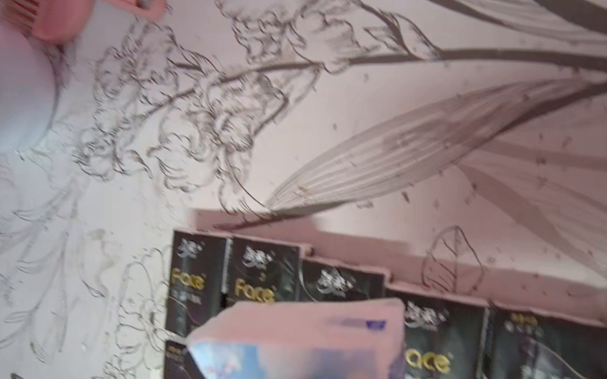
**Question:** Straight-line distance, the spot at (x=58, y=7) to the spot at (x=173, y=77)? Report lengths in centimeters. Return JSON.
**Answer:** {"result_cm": 14.0}

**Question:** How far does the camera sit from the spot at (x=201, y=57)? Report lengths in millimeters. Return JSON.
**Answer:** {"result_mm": 272}

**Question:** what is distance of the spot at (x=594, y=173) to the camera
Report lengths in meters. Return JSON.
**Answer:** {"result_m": 0.161}

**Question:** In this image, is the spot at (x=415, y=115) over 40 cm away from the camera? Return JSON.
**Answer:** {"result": false}

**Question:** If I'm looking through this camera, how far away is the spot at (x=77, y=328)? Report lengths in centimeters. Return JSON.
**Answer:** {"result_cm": 30.3}

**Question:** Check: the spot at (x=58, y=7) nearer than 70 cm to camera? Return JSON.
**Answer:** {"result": true}

